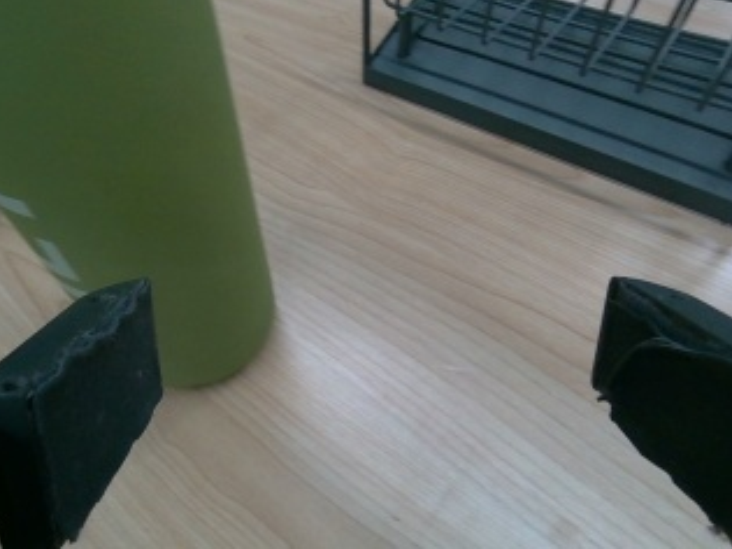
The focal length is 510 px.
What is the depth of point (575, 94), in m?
0.28
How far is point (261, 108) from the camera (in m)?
0.32
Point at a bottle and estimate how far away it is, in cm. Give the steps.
Location: (108, 166)
Edges: (4, 210), (219, 40)
Size in the image = sqrt((219 - 4)^2 + (210 - 40)^2) = 274 px
Real size: about 6.6 cm
Distance from the camera = focal length * real size / size in the image = 510 * 6.6 / 274 = 12.3 cm
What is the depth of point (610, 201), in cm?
26.0
